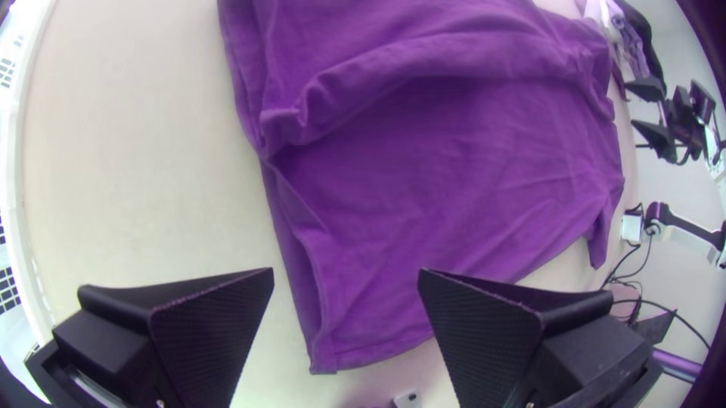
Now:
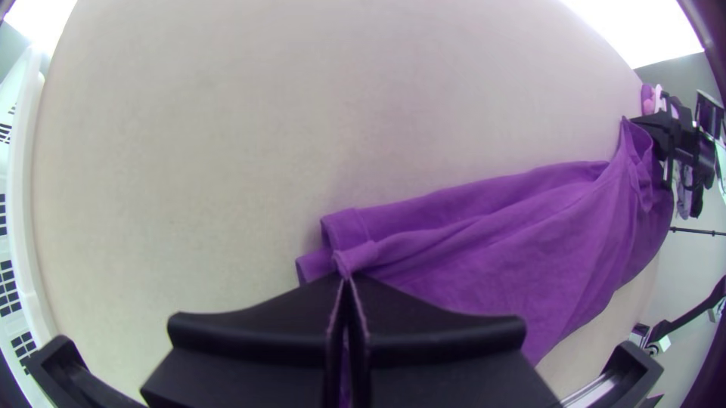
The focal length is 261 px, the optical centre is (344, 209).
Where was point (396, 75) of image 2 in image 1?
out of view
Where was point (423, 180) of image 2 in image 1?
out of view
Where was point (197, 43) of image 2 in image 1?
out of view
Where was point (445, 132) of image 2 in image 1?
out of view
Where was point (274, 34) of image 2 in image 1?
out of view
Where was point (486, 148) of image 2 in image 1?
out of view
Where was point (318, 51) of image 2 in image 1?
out of view
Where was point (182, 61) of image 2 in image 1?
out of view
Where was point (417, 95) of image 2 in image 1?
out of view
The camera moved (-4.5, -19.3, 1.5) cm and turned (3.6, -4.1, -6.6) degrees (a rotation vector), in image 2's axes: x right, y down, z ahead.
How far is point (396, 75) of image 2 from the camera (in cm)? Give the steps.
Same point in image 1: out of view, so can't triangulate
Depth by eye ≈ 13.4 cm
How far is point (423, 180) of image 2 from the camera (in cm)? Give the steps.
Same point in image 1: out of view, so can't triangulate
Depth by eye ≈ 13.8 cm
